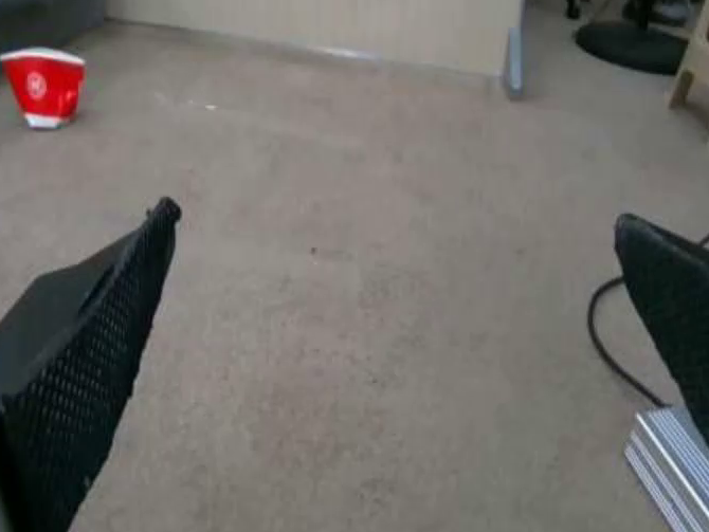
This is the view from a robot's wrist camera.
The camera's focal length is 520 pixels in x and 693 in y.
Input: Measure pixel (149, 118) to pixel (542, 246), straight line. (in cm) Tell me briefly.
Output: approx 78.9 cm
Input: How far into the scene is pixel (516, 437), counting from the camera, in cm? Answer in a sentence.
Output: The camera is 53.8 cm from pixel (516, 437).
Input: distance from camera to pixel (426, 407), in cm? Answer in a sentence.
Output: I'd estimate 56.1 cm.
